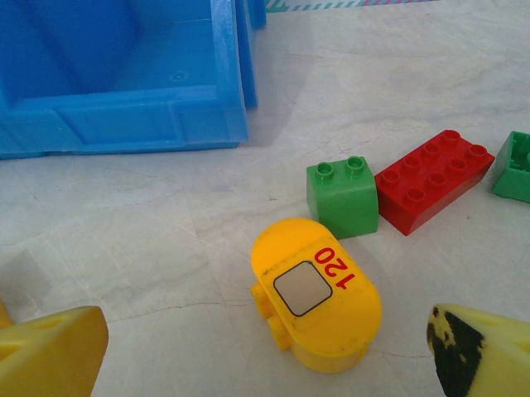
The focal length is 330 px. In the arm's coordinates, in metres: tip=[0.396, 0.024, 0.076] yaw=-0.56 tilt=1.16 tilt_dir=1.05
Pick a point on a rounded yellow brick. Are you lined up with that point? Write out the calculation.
Rounded yellow brick: pixel (319, 298)
Going straight down, the gripper lands at: (279, 372)
Error right in the image ≈ 0.018 m
Error up in the image ≈ 0.018 m
Image right, in the arm's axes = (cos(yaw), sin(yaw)) = (cos(-0.56), sin(-0.56)) = (0.847, -0.531)
Image up, in the arm's axes = (-sin(yaw), cos(yaw)) = (0.531, 0.847)
Move = error right * image right + error up * image up = 0.018 * (0.847, -0.531) + 0.018 * (0.531, 0.847) = (0.025, 0.006) m
Goal = tip + move = (0.396, 0.024) + (0.025, 0.006) = (0.421, 0.030) m
Length of the move = sqrt(0.025^2 + 0.006^2) = 0.026 m
Lined up (within 0.02 m)? 0.026 >= 0.02, so no
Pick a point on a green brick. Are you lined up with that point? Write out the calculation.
Green brick: pixel (341, 198)
Going straight down, the gripper lands at: (279, 372)
Error right in the image ≈ 0.036 m
Error up in the image ≈ 0.072 m
Image right, in the arm's axes = (cos(yaw), sin(yaw)) = (cos(-0.56), sin(-0.56)) = (0.847, -0.531)
Image up, in the arm's axes = (-sin(yaw), cos(yaw)) = (0.531, 0.847)
Move = error right * image right + error up * image up = 0.036 * (0.847, -0.531) + 0.072 * (0.531, 0.847) = (0.069, 0.042) m
Goal = tip + move = (0.396, 0.024) + (0.069, 0.042) = (0.465, 0.066) m
Length of the move = sqrt(0.069^2 + 0.042^2) = 0.081 m
Lined up (within 0.02 m)? 0.081 >= 0.02, so no
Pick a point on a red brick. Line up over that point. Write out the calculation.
Red brick: pixel (432, 177)
Going straight down, the gripper lands at: (279, 372)
Error right in the image ≈ 0.085 m
Error up in the image ≈ 0.084 m
Image right, in the arm's axes = (cos(yaw), sin(yaw)) = (cos(-0.56), sin(-0.56)) = (0.847, -0.531)
Image up, in the arm's axes = (-sin(yaw), cos(yaw)) = (0.531, 0.847)
Move = error right * image right + error up * image up = 0.085 * (0.847, -0.531) + 0.084 * (0.531, 0.847) = (0.117, 0.026) m
Goal = tip + move = (0.396, 0.024) + (0.117, 0.026) = (0.513, 0.050) m
Length of the move = sqrt(0.117^2 + 0.026^2) = 0.120 m
Lined up before the move (within 0.02 m)? 0.120 >= 0.02, so no
